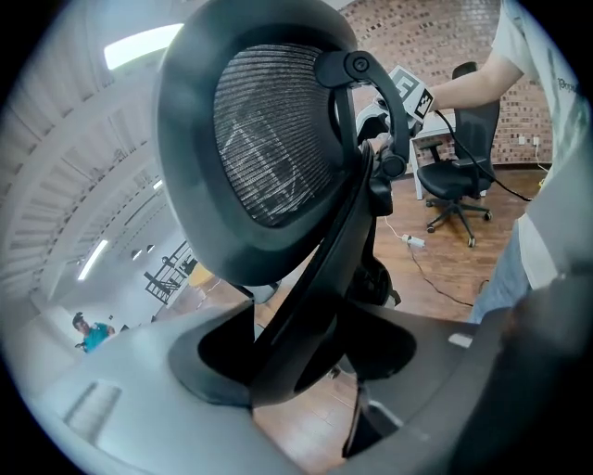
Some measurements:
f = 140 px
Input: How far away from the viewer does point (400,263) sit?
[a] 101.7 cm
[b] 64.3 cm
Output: [a] 101.7 cm
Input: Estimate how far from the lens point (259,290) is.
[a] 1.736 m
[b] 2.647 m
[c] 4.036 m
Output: [a] 1.736 m
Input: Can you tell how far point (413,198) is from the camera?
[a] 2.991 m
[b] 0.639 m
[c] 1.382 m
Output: [c] 1.382 m
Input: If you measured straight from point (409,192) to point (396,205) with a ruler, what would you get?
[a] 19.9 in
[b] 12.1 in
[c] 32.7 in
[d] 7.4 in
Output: [b] 12.1 in
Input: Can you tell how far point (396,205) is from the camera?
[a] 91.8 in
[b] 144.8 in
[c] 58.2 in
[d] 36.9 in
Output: [c] 58.2 in
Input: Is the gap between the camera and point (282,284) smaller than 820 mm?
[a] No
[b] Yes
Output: [a] No
